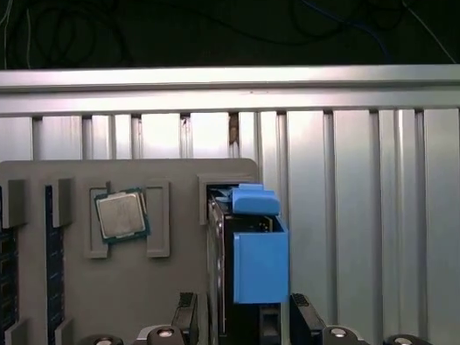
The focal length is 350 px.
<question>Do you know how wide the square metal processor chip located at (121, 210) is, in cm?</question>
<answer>3.6</answer>
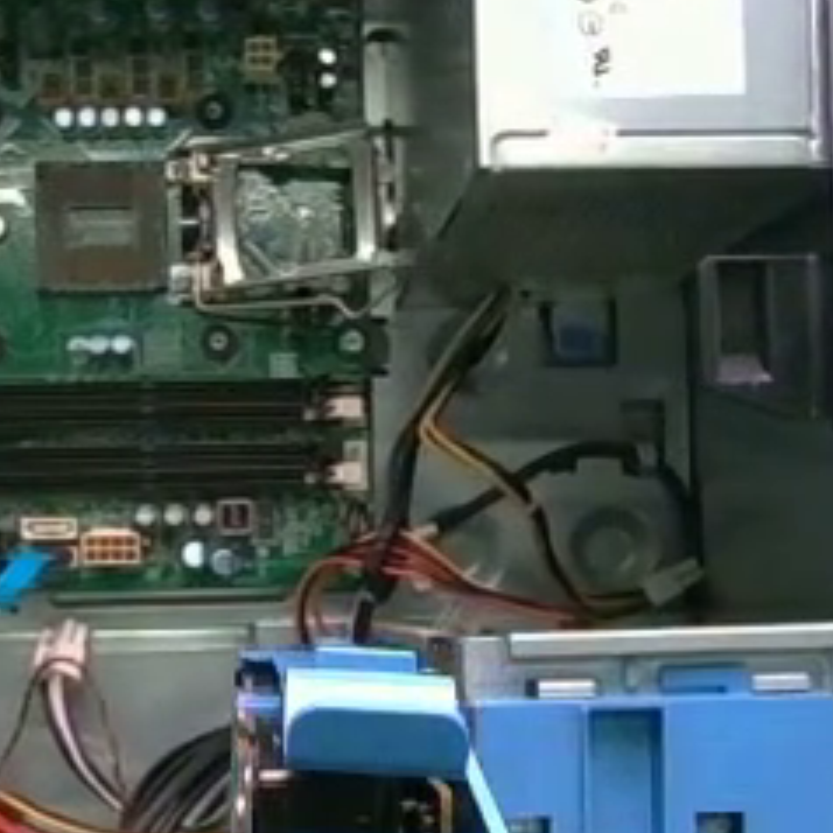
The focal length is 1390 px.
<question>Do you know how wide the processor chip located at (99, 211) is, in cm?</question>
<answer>4.1</answer>
